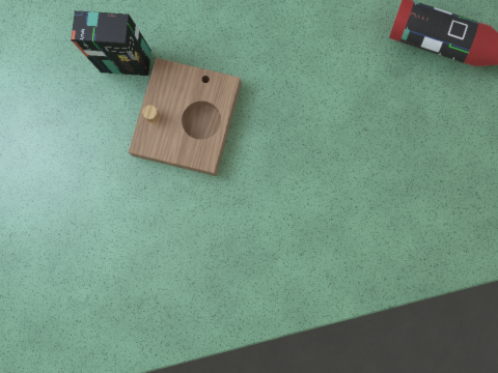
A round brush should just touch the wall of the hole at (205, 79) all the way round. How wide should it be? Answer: around 1.0cm
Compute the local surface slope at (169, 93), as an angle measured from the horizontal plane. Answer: around 0 degrees
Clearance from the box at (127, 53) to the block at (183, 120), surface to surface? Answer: around 1.0cm
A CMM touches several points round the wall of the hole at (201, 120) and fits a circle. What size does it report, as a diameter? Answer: around 4.9cm
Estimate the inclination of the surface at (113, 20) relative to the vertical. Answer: around 90 degrees
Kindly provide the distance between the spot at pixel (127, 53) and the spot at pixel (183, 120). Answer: around 10.8cm
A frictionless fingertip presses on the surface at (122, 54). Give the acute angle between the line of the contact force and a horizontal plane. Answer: around 0 degrees
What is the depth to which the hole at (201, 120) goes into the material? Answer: around 1.9cm
